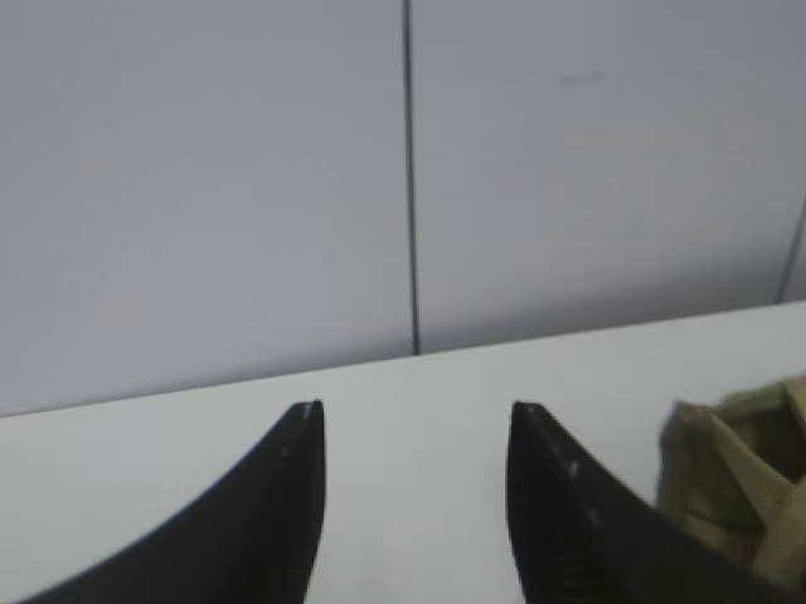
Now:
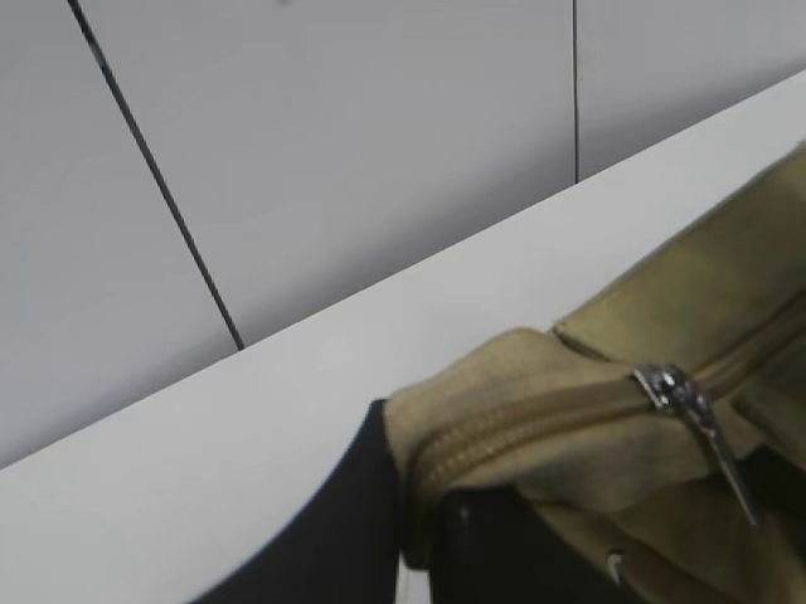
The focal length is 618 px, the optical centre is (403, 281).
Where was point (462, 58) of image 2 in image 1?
[713, 154]
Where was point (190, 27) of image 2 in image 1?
[490, 74]
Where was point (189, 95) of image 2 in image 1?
[469, 127]
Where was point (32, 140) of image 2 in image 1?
[345, 132]
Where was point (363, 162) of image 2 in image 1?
[588, 222]
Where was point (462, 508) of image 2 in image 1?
on the gripper
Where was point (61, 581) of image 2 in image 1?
hidden
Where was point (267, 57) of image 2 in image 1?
[541, 112]
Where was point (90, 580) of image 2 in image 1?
hidden
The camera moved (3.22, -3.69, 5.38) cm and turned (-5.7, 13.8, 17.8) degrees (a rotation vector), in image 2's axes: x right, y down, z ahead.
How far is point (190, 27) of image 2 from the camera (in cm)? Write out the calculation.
Match in image 1: (490, 74)
Lens distortion: small
With the camera's turn undone = (490, 74) rotated by (5.7, -13.8, -17.8) degrees = (262, 8)
Disparity in x = 262 − 190 = 72 px
Pixels from centre = 262 − 403 = -141 px
Depth = (focal length × move right − pixels from centre × move ahead) / disparity = (618 × 3.22 − (-141) × 5.38) / 72 = (1989.96 − (-758.58)) / 72 = 2748.54 / 72 = 38.2 cm
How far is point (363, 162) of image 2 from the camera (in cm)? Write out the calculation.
Match in image 1: (588, 222)
Lens distortion: small
With the camera's turn undone = (588, 222) rotated by (5.7, -13.8, -17.8) degrees = (403, 133)
Disparity in x = 403 − 363 = 40 px
Pixels from centre = 403 − 403 = 0 px
Depth = (focal length × move right − pixels from centre × move ahead) / disparity = (618 × 3.22 − 0 × 5.38) / 40 = (1989.96 − 0) / 40 = 1989.96 / 40 = 49.7 cm
